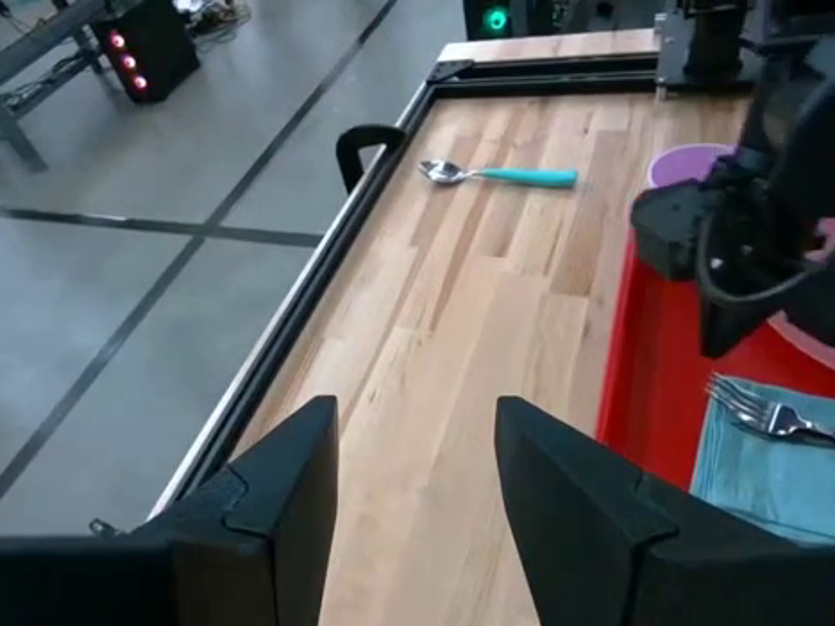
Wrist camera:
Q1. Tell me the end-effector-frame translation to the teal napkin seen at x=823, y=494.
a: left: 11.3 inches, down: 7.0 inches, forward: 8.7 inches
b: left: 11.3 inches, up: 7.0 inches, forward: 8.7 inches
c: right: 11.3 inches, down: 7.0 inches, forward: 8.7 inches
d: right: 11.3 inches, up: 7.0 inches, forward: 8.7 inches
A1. c: right: 11.3 inches, down: 7.0 inches, forward: 8.7 inches

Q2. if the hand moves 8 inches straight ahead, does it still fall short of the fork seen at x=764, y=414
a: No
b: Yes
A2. b: Yes

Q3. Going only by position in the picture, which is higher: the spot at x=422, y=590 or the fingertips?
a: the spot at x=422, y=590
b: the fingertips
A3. b: the fingertips

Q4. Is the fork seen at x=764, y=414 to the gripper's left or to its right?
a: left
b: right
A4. b: right

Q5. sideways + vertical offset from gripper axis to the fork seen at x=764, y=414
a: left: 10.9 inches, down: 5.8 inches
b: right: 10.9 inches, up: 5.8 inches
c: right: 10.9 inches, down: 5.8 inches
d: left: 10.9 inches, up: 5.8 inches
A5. c: right: 10.9 inches, down: 5.8 inches

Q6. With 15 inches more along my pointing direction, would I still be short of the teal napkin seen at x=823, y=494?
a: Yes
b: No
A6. b: No

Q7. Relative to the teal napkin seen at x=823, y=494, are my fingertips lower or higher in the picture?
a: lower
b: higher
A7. b: higher

